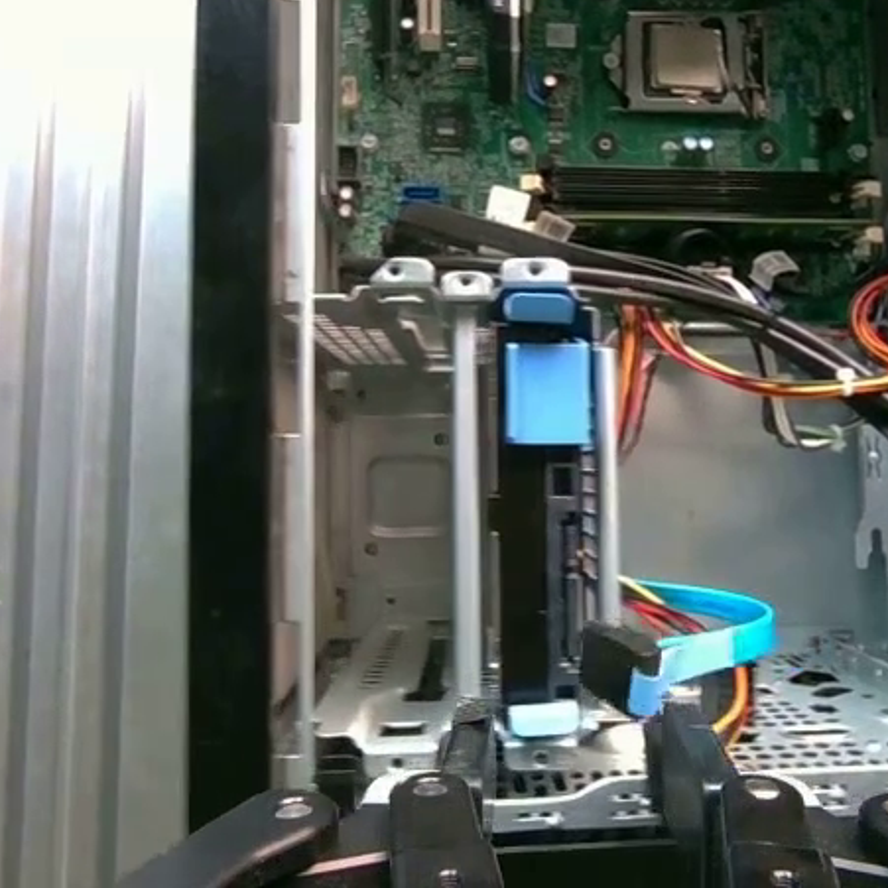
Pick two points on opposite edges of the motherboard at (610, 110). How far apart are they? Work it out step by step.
Real size ≈ 24.4 cm
Edge pixels: (337, 110), (869, 110)
Size in pixels = 869 − 337 = 532 px
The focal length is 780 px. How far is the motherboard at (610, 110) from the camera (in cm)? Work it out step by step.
Distance from the camera = focal length × real size ÷ size in pixels = 780 × 24.4 ÷ 532 = 35.8 cm
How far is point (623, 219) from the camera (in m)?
0.314
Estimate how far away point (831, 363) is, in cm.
27.8
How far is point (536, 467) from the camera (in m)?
0.202
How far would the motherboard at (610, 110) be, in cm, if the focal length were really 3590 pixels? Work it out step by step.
Distance from the camera = focal length × real size ÷ size in pixels = 3590 × 24.4 ÷ 532 = 164.7 cm
